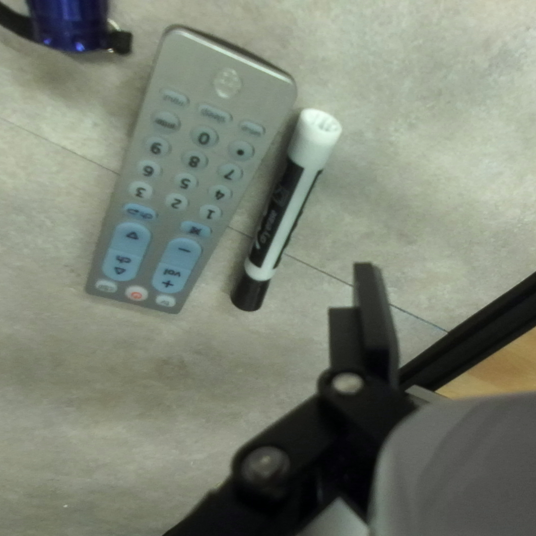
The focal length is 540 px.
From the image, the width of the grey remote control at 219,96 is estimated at 5 cm.
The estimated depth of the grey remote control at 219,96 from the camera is 19 cm.
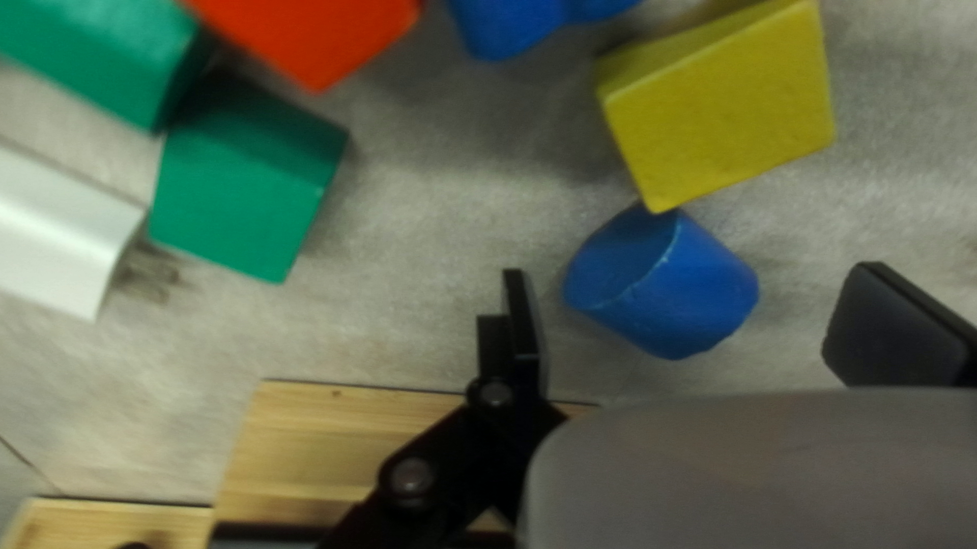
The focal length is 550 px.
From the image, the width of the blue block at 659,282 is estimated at 5 cm.
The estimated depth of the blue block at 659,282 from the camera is 15 cm.
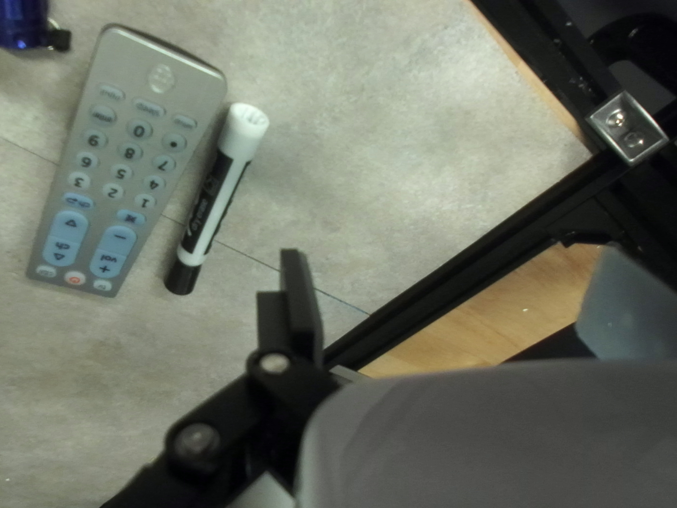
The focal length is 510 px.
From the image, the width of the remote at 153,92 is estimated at 5 cm.
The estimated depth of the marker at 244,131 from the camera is 22 cm.
